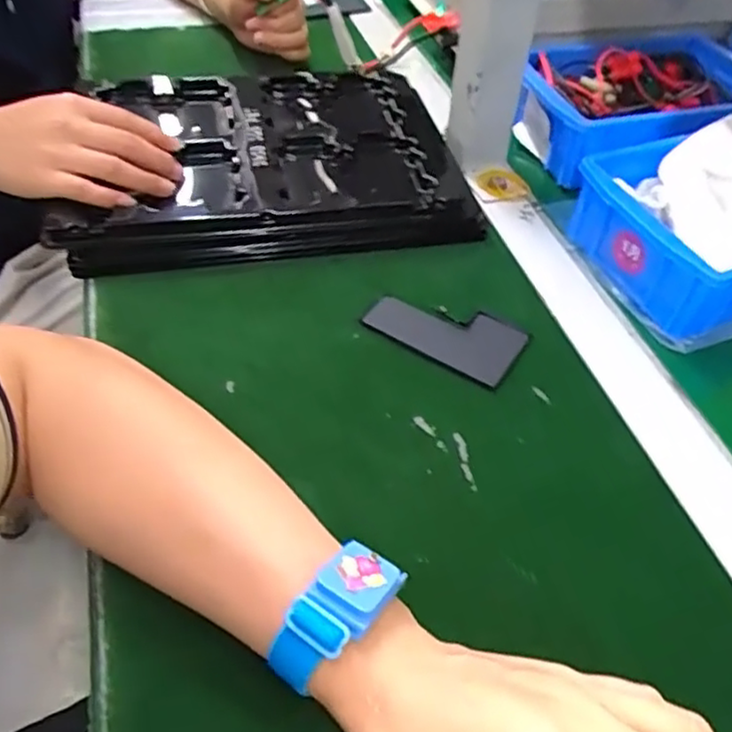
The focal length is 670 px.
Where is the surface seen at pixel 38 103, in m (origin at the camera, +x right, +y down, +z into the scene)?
(-0.221, -0.178, 0.443)

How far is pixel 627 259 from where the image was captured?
452mm

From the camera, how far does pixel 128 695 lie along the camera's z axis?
11.02 inches

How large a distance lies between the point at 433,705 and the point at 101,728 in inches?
5.66

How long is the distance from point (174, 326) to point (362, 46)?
503 millimetres

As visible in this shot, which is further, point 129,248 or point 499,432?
point 129,248

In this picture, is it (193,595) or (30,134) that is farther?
(30,134)

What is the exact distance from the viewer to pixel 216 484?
0.293 meters

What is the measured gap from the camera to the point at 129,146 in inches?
17.92

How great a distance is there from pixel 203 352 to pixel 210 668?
187 millimetres

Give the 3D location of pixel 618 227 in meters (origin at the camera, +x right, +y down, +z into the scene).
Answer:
(0.168, -0.092, 0.443)

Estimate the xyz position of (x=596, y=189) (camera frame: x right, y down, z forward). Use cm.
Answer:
(15.4, -11.8, 44.5)

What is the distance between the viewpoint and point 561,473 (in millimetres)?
367

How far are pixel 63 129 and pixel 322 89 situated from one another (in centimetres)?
22.1

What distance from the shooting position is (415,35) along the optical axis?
630mm

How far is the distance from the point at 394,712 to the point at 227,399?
0.207 meters

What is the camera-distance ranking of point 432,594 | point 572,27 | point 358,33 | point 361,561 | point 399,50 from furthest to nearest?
point 358,33, point 399,50, point 572,27, point 432,594, point 361,561

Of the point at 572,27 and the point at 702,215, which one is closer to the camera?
the point at 702,215

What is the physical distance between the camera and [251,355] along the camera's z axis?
0.401 m

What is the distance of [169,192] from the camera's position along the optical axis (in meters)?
0.470

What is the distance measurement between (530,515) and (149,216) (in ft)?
1.008

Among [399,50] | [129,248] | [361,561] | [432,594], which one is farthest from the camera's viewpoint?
[399,50]

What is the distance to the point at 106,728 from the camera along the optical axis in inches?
10.76
